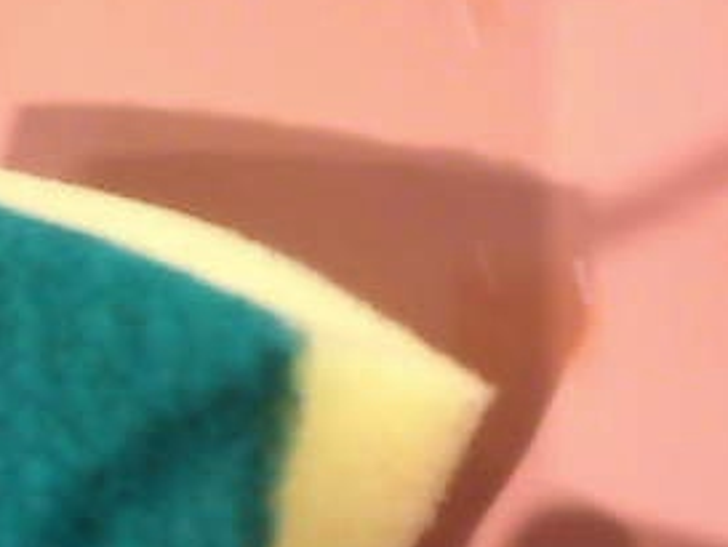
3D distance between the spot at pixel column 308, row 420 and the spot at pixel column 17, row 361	2.4 centimeters
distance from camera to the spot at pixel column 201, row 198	13.0 centimeters
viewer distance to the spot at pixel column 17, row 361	8.6 centimeters
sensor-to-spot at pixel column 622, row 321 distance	10.9 centimeters
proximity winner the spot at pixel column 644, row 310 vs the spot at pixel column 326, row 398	The spot at pixel column 326, row 398
